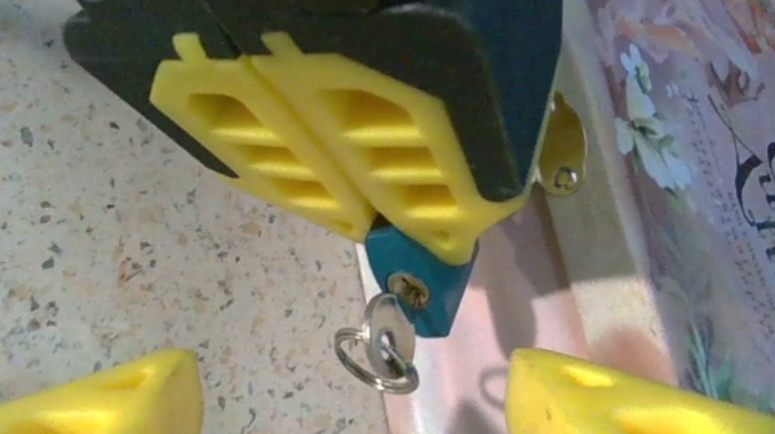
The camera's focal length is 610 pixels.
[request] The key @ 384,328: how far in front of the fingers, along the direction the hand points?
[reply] 1.5 centimetres.
